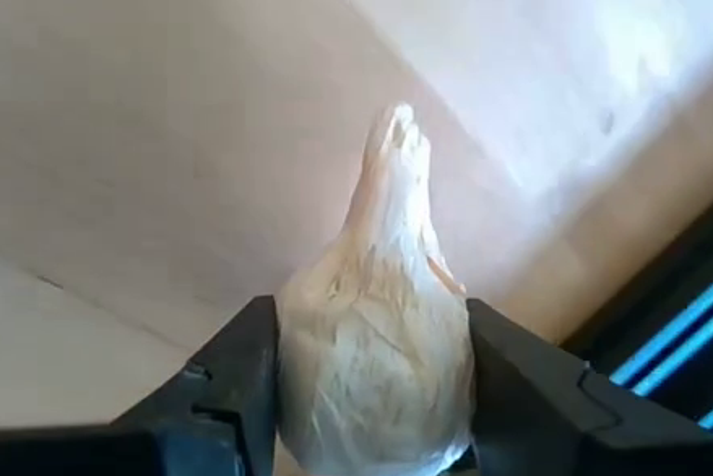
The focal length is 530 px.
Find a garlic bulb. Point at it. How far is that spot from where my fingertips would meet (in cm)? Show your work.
Where the fingertips would meet: pixel (373, 326), depth ≈ 10.9 cm
Garlic bulb: pixel (375, 340), depth ≈ 8.5 cm
Forward = object depth − fingertip depth = 8.5 − 10.9 = -2.4 cm
Right of the fingertips ≈ -0.2 cm
Down from the fingertips ≈ -0.2 cm
Straight-line distance = √(forward² + right² + down²) = √((-2.4)² + (-0.2)² + (-0.2)²) = 2.4 cm
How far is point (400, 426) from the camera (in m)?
0.08
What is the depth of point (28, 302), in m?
0.13
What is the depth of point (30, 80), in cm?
11.2
